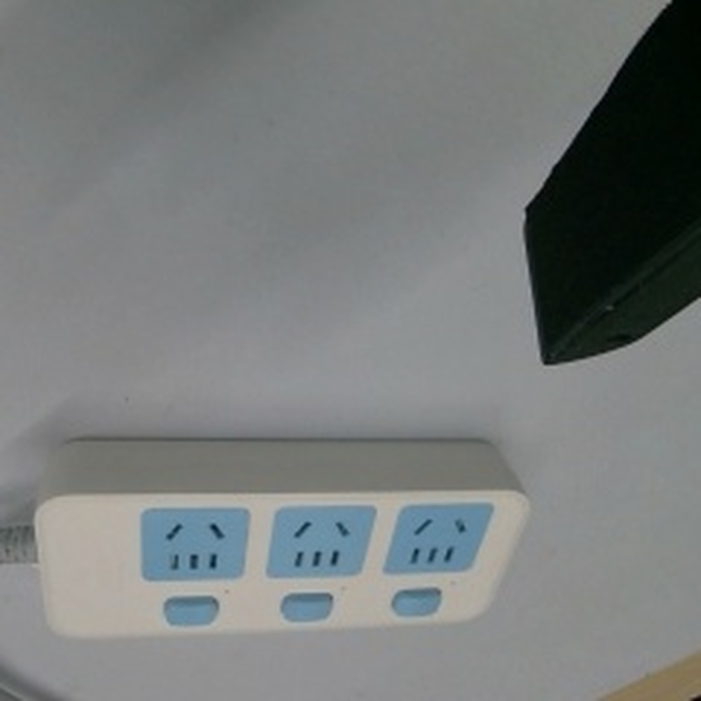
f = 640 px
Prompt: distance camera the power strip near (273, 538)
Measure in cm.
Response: The camera is 21.1 cm from the power strip near (273, 538).

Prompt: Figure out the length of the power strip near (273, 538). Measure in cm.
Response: It comes to about 16.5 cm.

